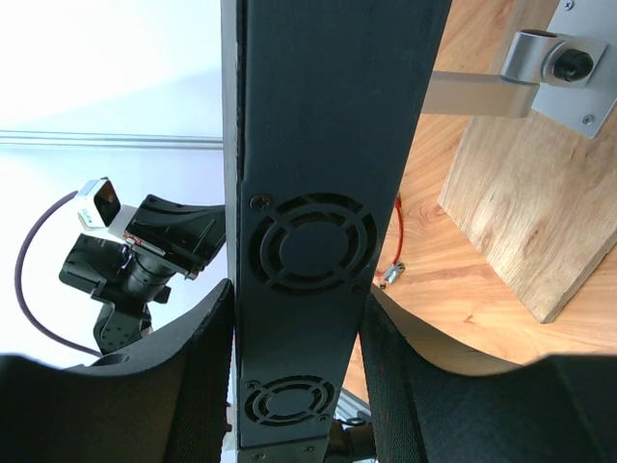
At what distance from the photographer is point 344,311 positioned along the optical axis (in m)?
0.122

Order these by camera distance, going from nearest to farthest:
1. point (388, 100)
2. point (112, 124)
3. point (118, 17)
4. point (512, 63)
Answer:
1. point (388, 100)
2. point (512, 63)
3. point (118, 17)
4. point (112, 124)

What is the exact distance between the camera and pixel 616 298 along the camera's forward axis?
307 millimetres

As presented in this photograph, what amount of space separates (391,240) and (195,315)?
631 millimetres

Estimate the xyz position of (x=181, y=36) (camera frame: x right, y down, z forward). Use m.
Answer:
(-0.228, -0.361, 0.690)

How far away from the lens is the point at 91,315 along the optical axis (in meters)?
0.966

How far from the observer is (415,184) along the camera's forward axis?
2.014 feet

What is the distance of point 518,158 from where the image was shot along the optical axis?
389 mm

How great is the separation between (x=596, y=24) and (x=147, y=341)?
396mm

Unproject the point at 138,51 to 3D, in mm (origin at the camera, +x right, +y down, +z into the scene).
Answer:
(-326, -350, 726)

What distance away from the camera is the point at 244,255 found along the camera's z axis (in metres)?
0.101

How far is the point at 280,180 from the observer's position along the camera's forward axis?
0.090 meters

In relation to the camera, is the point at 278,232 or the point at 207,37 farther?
the point at 207,37

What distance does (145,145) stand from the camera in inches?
41.96

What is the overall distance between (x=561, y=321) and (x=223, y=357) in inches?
14.74

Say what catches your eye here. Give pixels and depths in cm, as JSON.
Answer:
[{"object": "metal post", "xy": [540, 72], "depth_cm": 29.3}]

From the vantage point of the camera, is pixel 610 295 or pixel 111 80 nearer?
pixel 610 295
